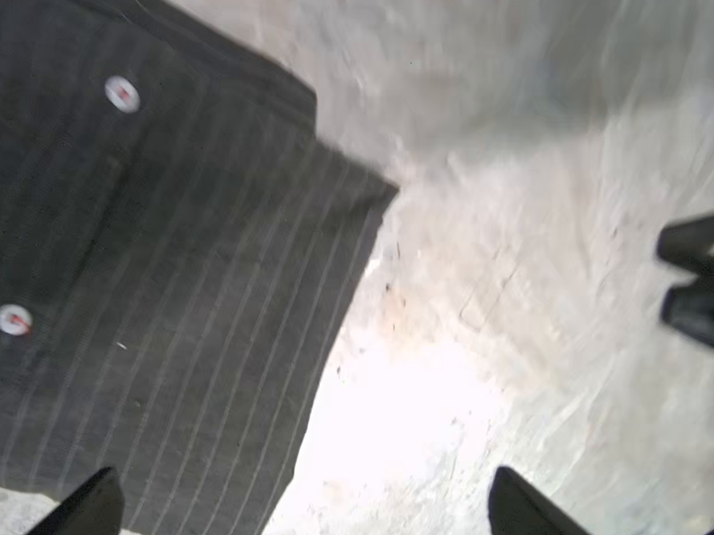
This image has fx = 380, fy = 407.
Pixel (686, 17) — depth, in mm? Digits only.
Answer:
310
Pixel (1, 133) — depth, in mm? Digits only.
Answer:
151
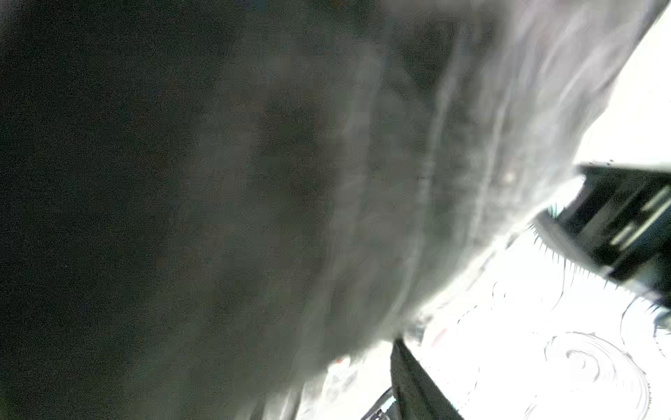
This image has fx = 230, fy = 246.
Pixel (509, 305) — depth, in mm? Digits only.
Answer:
624
Pixel (577, 300) — depth, in mm? Digits only.
Answer:
540
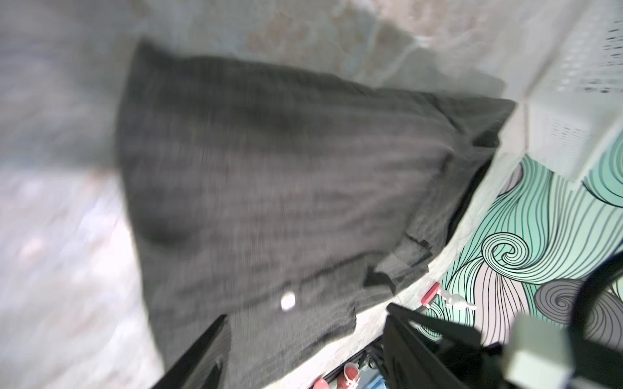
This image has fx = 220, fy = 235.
Pixel (378, 175) — depth, in mm? Digits only.
Answer:
149
Pixel (299, 291) — depth, in mm? Digits only.
Answer:
167
